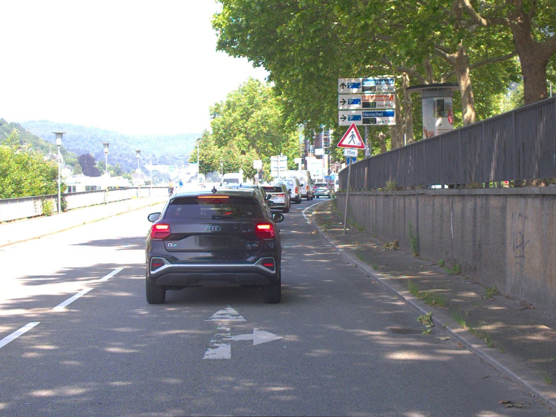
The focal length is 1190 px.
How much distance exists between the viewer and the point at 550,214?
1353cm

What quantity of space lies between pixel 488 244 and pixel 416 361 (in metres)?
7.19

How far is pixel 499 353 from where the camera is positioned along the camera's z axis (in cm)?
1044

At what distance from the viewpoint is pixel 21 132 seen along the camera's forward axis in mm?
58331

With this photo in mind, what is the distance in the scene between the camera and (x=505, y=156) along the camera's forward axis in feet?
55.4

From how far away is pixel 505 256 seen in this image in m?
16.0

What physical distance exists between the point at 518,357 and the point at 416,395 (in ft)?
6.10

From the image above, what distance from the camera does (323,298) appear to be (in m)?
16.3

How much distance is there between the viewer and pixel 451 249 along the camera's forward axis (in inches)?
803

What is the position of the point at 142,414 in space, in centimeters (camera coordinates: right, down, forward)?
(-90, 137, 793)

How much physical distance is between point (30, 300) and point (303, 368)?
700cm

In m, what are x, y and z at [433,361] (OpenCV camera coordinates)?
(1.36, 1.32, 10.44)

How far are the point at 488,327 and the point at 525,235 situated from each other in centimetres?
313

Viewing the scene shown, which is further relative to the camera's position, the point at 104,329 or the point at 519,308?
the point at 519,308

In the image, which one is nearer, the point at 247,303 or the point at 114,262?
the point at 247,303

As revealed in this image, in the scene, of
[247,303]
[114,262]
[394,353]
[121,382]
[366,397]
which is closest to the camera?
[366,397]

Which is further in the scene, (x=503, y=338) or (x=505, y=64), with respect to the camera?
(x=505, y=64)

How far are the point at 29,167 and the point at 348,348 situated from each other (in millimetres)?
47573

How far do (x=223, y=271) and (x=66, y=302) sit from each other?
2206 millimetres

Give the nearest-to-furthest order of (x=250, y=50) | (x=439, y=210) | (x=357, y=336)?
(x=357, y=336), (x=439, y=210), (x=250, y=50)

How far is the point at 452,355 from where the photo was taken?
10.8 metres

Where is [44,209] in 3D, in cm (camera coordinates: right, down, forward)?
(-1095, 3, 5561)

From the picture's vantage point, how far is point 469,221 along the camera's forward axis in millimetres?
18817
